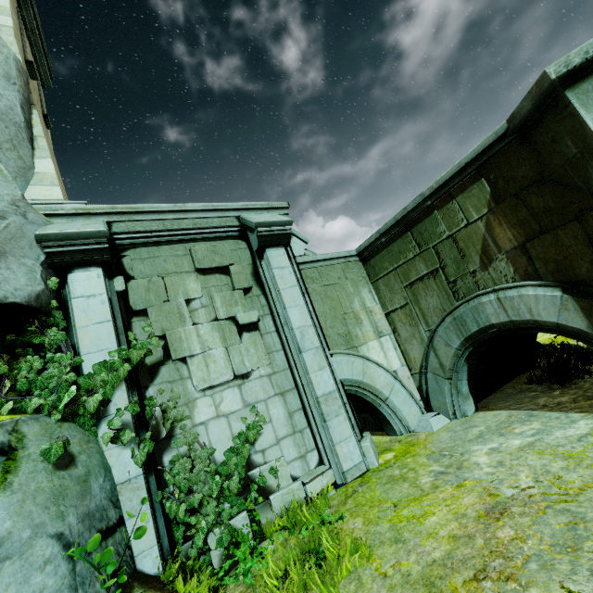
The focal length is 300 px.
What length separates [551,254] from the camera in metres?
4.83

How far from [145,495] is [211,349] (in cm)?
231

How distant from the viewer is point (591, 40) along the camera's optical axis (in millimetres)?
3814

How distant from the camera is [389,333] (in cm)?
798

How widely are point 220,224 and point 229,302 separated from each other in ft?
5.79

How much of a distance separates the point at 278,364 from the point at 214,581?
3.26 meters

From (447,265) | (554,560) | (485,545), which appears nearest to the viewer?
(554,560)

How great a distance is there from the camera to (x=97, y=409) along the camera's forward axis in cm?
416

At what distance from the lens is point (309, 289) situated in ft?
24.2

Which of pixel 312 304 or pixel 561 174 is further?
pixel 312 304

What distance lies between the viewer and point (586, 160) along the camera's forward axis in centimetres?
407

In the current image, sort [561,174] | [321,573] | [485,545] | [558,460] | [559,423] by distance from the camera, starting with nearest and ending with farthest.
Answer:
[485,545] < [321,573] < [558,460] < [561,174] < [559,423]

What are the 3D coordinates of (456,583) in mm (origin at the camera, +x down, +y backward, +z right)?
(2582, -2670, 1439)

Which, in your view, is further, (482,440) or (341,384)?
(341,384)

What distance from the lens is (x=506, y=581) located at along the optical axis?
244 centimetres

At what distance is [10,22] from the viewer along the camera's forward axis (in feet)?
23.0

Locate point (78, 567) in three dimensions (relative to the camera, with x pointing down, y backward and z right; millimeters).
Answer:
(2755, -3014, -2218)

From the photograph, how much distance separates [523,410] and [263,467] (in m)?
5.20

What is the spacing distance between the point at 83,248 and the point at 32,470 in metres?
3.05

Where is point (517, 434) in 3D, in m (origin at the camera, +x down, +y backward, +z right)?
(2.32, -5.00, 3.73)

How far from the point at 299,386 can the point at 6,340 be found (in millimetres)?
4474

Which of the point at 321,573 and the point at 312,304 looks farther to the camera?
the point at 312,304

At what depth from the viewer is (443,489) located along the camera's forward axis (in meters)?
4.16
